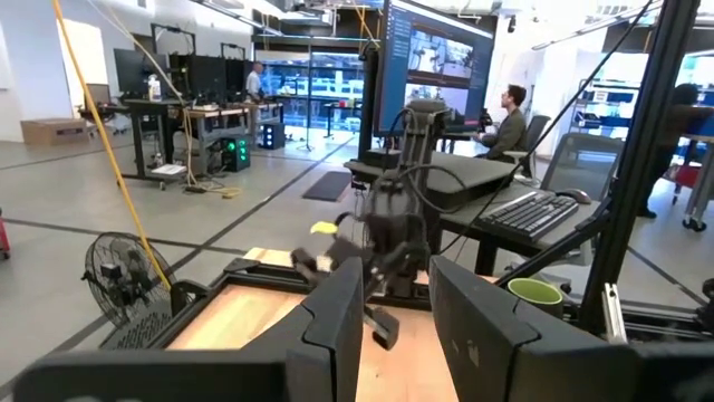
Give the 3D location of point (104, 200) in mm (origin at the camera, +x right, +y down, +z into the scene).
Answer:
(-2599, -42, 3639)

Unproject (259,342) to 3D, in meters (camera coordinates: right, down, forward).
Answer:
(-0.017, 0.023, 0.061)

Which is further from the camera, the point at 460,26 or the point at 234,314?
the point at 460,26

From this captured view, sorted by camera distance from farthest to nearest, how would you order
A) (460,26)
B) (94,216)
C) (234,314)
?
(94,216)
(460,26)
(234,314)

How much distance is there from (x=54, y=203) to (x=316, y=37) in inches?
161.12

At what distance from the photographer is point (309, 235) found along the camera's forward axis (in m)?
3.19

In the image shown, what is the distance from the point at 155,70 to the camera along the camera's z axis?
3.98 metres

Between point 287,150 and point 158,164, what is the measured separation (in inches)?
85.39

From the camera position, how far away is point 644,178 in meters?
0.58

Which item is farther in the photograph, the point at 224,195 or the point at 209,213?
the point at 224,195

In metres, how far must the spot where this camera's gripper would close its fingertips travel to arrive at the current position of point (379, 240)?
0.39

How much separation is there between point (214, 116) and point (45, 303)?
3386mm

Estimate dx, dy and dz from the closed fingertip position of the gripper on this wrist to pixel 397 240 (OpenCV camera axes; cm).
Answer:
(4.2, 3.0, 38.8)

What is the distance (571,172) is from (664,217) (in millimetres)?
3207

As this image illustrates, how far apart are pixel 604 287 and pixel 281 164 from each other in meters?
5.16

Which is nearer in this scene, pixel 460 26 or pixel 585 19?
pixel 460 26

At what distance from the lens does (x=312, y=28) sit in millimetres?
5725

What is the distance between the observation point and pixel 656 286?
2.67 metres

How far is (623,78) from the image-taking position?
455.6 centimetres

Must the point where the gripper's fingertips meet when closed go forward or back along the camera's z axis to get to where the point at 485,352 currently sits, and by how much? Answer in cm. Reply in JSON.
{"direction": "back", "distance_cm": 4.0}

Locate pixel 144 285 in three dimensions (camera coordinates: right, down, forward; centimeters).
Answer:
(-97.8, 36.6, 162.7)

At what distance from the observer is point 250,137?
18.649ft

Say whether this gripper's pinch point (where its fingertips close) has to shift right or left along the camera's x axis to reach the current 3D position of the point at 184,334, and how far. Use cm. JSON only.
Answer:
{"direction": "left", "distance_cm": 30.2}

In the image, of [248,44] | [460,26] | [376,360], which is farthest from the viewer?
[248,44]

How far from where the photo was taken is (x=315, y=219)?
355.1cm

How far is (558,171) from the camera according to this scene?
219.4 centimetres

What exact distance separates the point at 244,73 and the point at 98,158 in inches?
95.82
